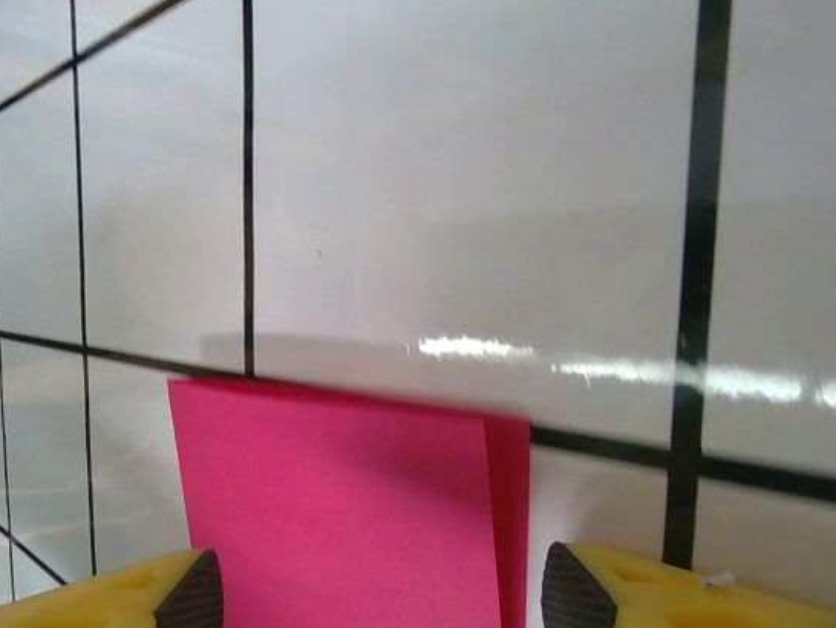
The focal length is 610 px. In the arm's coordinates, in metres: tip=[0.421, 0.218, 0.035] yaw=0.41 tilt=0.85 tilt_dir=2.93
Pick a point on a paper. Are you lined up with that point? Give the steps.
Paper: at (362, 518)
Going straight down, the gripper lands at: (455, 548)
Gap right in the image ≈ -0.022 m
Gap up in the image ≈ 0.001 m
Image right, in the arm's axes = (cos(yaw), sin(yaw)) = (cos(0.41), sin(0.41)) = (0.917, 0.399)
Image up, in the arm's axes = (-sin(yaw), cos(yaw)) = (-0.399, 0.917)
Move = gap right × image right + gap up × image up = -0.022 × (0.917, 0.399) + 0.001 × (-0.399, 0.917) = (-0.021, -0.008) m
New position = tip + move = (0.421, 0.218) + (-0.021, -0.008) = (0.400, 0.210) m
Distance to move = √((-0.021)² + (-0.008)²) = 0.022 m
Lined up (within 0.02 m)? 0.022 ≥ 0.02, so no
